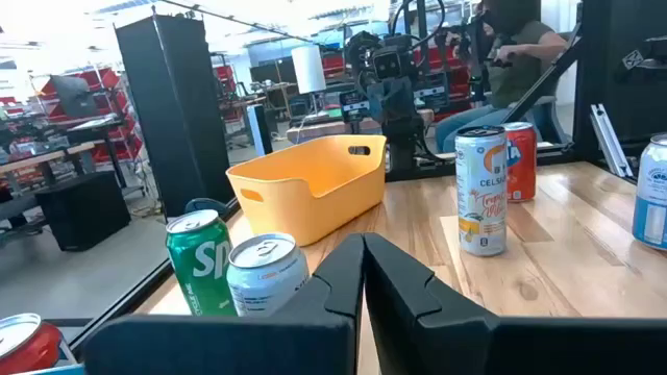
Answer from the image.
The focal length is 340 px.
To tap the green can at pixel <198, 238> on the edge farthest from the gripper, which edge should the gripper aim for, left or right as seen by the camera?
left
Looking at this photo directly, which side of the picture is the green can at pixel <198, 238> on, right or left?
left
